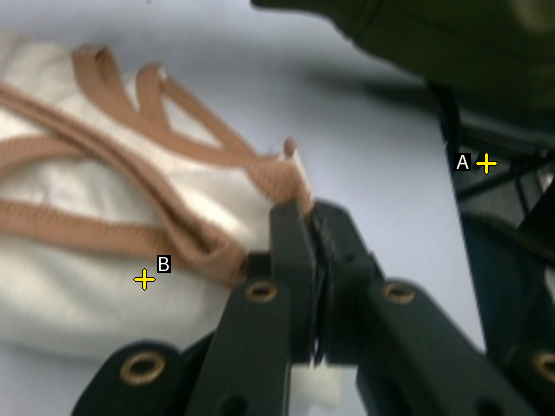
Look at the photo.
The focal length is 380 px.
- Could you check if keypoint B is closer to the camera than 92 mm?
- no
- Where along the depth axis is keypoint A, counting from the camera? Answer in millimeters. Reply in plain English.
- Depth: 1066 mm.
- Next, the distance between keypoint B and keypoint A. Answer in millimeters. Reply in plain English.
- ~1147 mm
